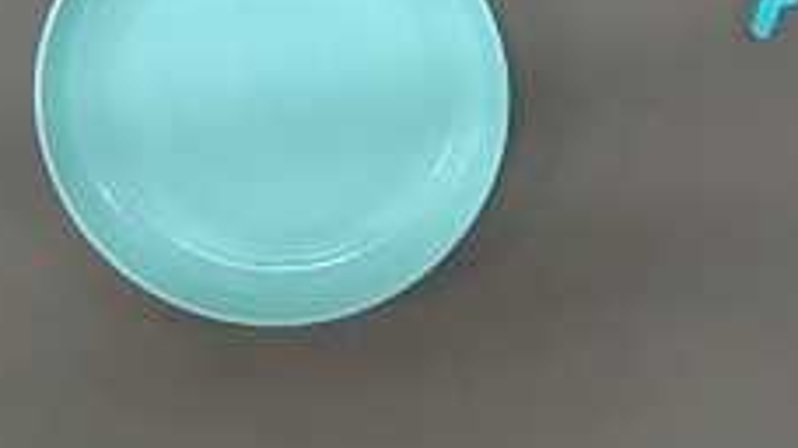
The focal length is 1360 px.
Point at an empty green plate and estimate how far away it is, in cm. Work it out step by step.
Position in the image: (267, 96)
Edge pixels: (36, 98), (509, 98)
Apparent size = 509 - 36 = 473 px
True size: about 19.8 cm
Depth = focal length * true size / apparent size = 1360 * 19.8 / 473 = 56.9 cm
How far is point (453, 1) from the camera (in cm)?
57.5
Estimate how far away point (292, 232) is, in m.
0.600
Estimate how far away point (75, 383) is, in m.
0.619
